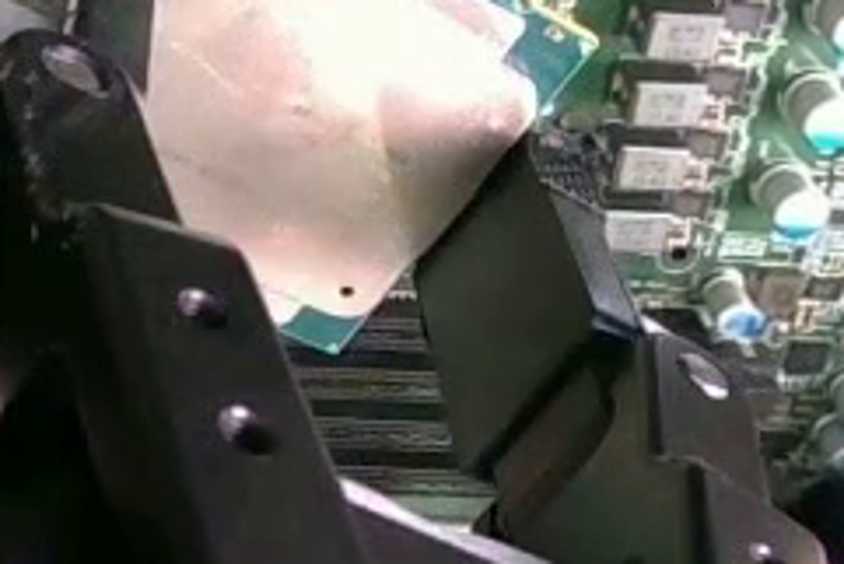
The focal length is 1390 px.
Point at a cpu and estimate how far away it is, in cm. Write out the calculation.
Position in the image: (334, 124)
Edges: (154, 27), (467, 198)
Size in pixels = sqrt((467 - 154)^2 + (198 - 27)^2) = 357 px
Physical size: about 3.9 cm
Distance from the camera = focal length * physical size / size in pixels = 1390 * 3.9 / 357 = 15.2 cm
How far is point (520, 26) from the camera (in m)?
0.143
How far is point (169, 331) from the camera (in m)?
0.085
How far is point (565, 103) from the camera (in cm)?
19.6
